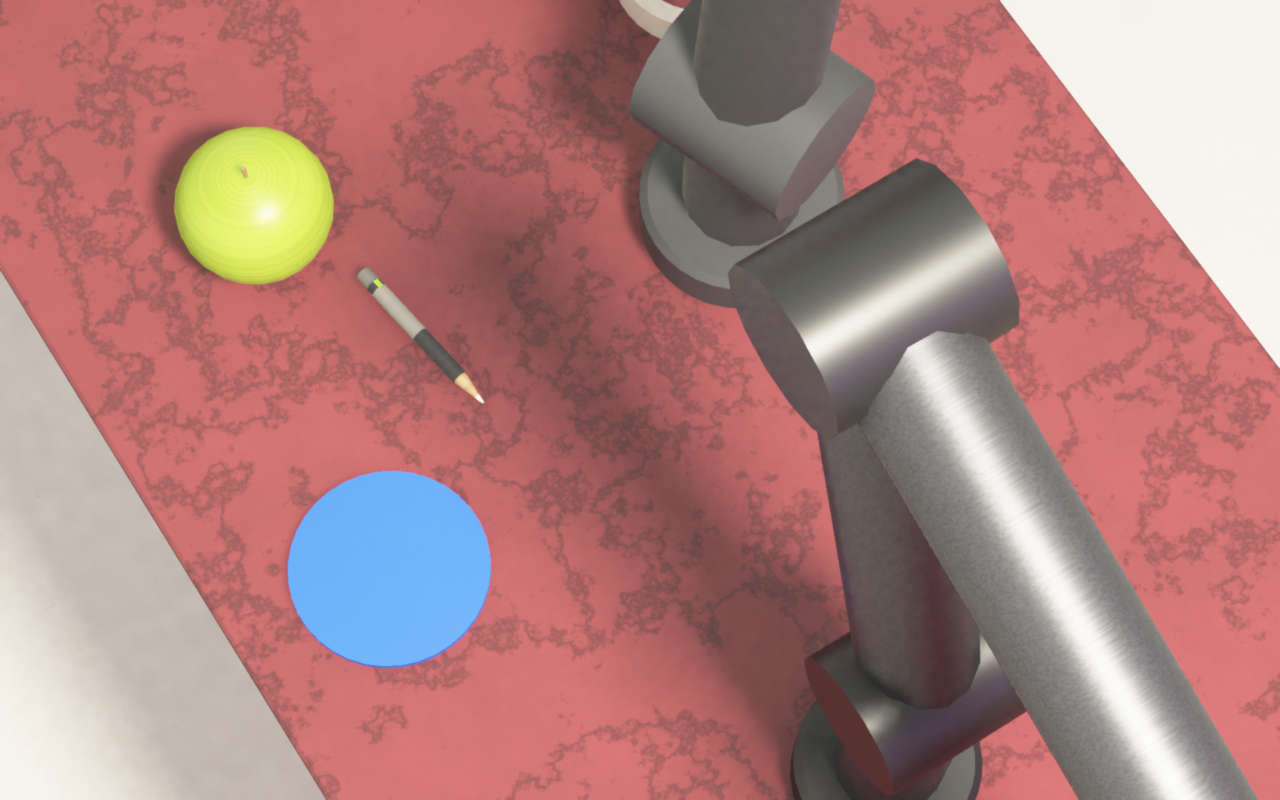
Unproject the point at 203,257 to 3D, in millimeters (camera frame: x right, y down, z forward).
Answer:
(-224, -73, 1492)

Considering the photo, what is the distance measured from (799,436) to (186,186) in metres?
0.34

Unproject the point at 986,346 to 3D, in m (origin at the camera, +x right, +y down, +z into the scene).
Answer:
(0.121, -0.019, 1.014)

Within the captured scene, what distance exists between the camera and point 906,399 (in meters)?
1.00

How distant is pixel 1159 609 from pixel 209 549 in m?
0.49

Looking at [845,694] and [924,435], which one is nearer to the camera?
[924,435]

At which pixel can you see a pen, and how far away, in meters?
[416, 330], 1.519 meters

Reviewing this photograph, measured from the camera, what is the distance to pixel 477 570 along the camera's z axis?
4.860ft

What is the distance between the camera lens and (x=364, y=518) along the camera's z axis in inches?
58.66

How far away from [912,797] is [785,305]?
0.46 metres

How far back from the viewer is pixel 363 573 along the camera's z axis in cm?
148.0

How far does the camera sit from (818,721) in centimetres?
142.5

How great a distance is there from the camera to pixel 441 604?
1.48m

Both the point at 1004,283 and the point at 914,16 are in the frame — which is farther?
the point at 914,16

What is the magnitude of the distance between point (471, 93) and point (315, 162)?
11.5 centimetres

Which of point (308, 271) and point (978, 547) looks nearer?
point (978, 547)

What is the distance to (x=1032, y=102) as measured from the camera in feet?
5.17

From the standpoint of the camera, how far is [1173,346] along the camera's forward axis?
153.0 centimetres
